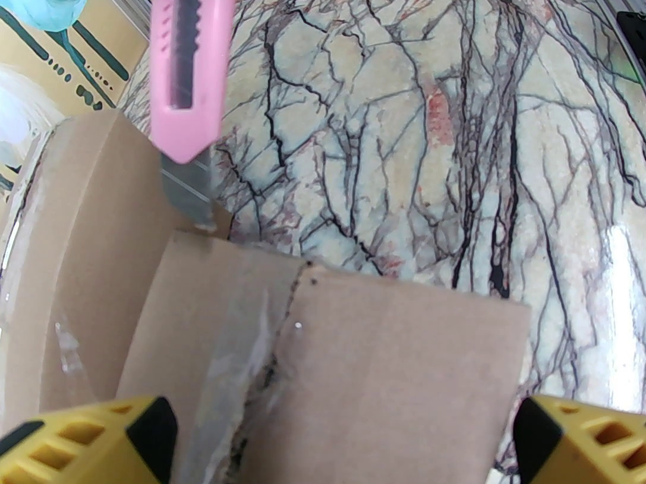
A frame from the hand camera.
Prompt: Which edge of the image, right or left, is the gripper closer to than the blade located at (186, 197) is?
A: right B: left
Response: A

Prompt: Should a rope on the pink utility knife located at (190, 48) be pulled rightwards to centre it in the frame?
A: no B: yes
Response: B

